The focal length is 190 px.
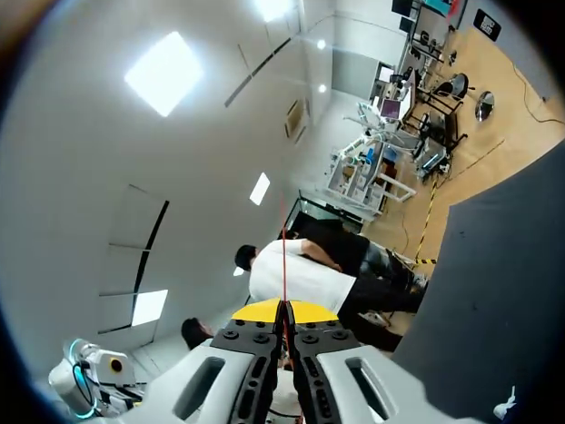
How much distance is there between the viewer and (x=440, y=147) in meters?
1.589

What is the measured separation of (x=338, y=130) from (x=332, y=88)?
1.797 meters

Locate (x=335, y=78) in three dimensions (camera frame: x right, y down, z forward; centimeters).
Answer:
(161.0, -413.0, 469.3)

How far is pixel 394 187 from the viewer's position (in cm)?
361.9

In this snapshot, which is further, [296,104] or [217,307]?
[217,307]

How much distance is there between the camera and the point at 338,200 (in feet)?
15.575

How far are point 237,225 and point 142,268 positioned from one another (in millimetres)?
2114

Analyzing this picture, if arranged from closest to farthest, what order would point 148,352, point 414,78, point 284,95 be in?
point 414,78, point 148,352, point 284,95

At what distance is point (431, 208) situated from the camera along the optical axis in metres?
1.757

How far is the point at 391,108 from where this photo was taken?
5.582ft

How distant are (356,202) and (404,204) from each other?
63.18 inches

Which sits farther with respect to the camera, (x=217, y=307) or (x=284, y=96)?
(x=217, y=307)

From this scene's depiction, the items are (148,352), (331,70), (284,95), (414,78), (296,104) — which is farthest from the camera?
(331,70)

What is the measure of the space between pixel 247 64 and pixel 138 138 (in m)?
1.575

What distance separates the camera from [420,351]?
250mm

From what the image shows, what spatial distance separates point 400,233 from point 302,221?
157.9 cm

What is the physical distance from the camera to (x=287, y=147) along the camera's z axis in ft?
13.596

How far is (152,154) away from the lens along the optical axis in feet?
4.497

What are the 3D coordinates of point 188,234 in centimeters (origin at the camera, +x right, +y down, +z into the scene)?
(-126.8, 29.9, 235.2)

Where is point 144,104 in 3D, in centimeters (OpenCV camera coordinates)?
(-110.4, -86.8, 105.7)

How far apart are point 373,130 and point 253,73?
76.36 inches

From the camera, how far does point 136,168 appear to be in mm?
1270

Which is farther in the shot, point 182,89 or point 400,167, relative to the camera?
point 400,167
